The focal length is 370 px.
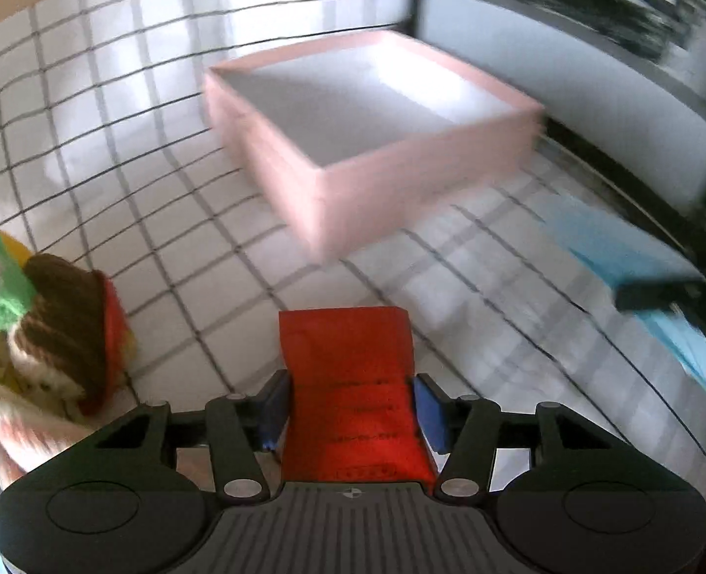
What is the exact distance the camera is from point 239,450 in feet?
0.243

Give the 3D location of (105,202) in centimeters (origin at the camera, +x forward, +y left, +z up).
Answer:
(23.8, 19.6, 6.8)

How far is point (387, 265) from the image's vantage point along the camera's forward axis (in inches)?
8.42

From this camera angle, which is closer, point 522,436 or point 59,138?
point 522,436

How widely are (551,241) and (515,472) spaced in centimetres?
16.7

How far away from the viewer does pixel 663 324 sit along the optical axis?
5.33 inches

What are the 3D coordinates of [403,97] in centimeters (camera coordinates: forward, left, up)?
(32.0, -4.9, 18.3)

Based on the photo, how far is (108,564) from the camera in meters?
0.033

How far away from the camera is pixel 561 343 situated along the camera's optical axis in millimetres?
188

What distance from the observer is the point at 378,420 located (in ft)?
0.437

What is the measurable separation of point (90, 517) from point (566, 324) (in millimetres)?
234

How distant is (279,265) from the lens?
0.209 meters

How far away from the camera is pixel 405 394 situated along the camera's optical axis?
5.54 inches

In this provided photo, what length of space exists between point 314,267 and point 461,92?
198mm

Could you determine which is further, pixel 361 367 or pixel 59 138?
pixel 59 138

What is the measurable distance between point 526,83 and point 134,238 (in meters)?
0.337

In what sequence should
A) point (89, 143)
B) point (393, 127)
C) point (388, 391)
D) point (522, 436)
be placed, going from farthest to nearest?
point (393, 127) → point (89, 143) → point (388, 391) → point (522, 436)
